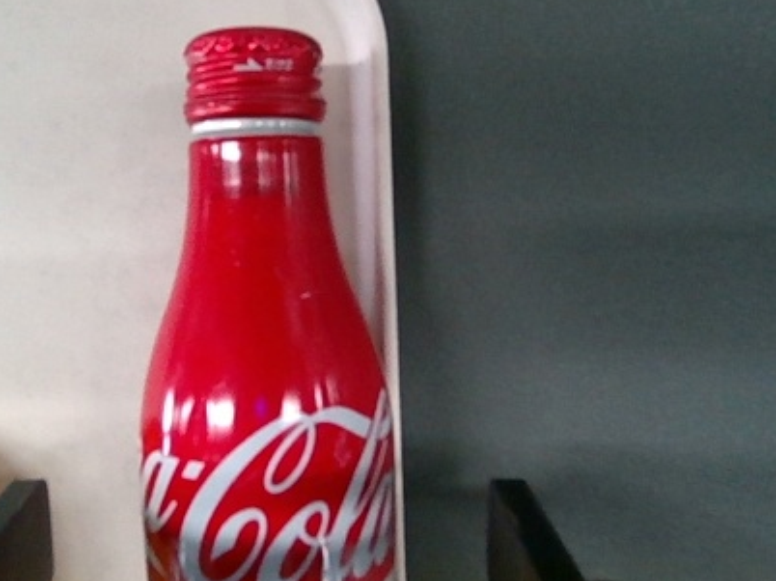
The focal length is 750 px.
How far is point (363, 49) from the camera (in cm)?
17.6
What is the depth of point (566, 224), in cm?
17.7
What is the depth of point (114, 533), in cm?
18.9
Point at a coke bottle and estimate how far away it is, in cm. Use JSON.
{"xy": [267, 421], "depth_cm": 13.2}
